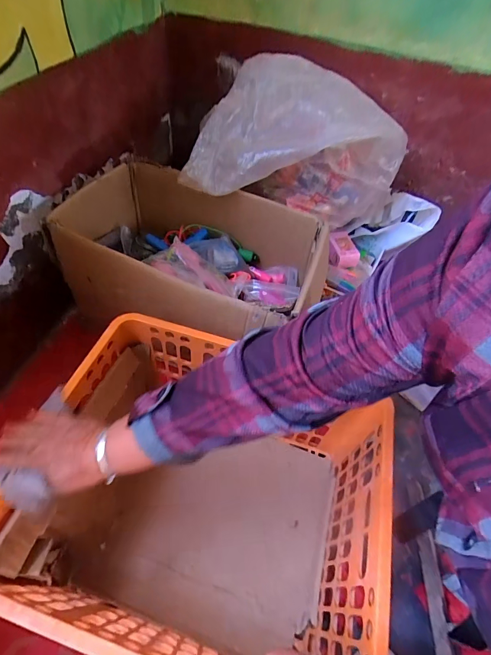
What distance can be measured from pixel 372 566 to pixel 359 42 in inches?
45.55

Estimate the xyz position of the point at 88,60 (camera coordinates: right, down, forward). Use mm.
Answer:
(-368, -625, 807)

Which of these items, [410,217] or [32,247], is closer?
[32,247]

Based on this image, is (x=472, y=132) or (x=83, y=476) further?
(x=472, y=132)

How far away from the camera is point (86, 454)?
413 mm

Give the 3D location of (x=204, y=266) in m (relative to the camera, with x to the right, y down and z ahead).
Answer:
(-0.093, -0.137, 0.781)

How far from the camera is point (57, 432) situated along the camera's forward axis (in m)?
0.43

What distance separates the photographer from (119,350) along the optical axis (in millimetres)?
587

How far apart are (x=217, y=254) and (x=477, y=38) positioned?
82.7 cm

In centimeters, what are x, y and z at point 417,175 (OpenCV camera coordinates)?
(57.1, -50.4, 114.4)

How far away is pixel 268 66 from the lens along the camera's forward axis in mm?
757

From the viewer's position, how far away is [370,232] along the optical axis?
1.07 metres

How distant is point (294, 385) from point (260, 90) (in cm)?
73.7

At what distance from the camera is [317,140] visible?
0.73 metres

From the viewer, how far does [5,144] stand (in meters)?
0.65

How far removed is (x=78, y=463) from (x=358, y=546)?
0.38 m

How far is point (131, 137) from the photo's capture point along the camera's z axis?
3.844ft

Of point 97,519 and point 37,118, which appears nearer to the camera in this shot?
point 97,519

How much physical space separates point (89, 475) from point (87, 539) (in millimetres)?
284

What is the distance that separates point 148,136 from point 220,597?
131.7 cm

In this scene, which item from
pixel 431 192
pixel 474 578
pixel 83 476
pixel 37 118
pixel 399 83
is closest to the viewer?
pixel 474 578

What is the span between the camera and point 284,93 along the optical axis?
2.491 ft

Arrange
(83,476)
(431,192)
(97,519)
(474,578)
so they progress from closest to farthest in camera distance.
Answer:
(474,578) → (83,476) → (97,519) → (431,192)
